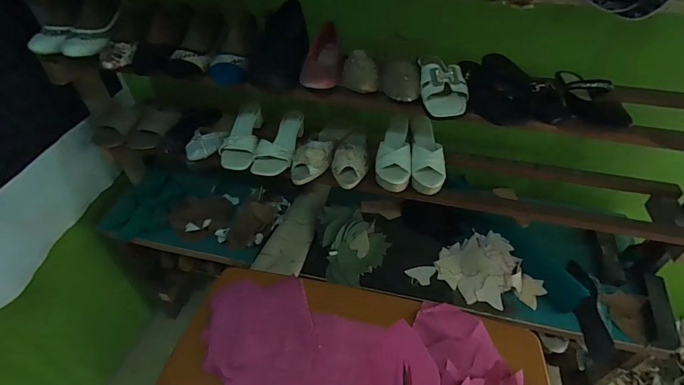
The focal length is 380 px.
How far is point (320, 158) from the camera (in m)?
0.937
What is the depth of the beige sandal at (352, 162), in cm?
96.1
